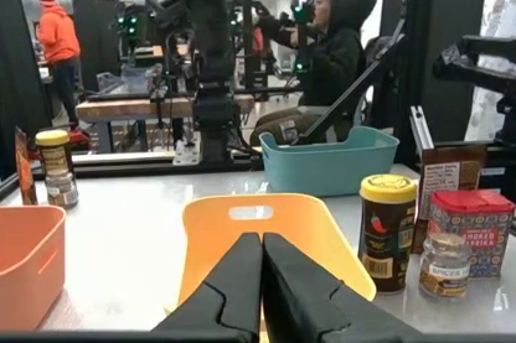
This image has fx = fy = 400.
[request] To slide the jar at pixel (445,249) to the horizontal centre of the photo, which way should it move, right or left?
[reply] left
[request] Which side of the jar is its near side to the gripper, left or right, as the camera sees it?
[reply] left
